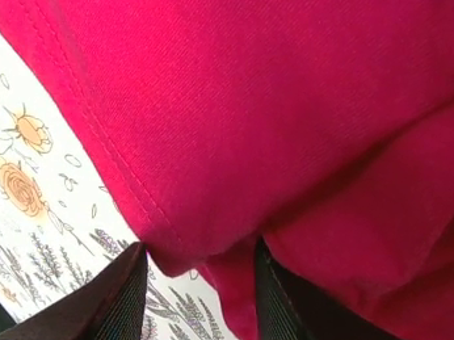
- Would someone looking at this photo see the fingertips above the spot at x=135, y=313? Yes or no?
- yes
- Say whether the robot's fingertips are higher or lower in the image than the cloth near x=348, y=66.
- lower
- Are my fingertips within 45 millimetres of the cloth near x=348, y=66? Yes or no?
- no
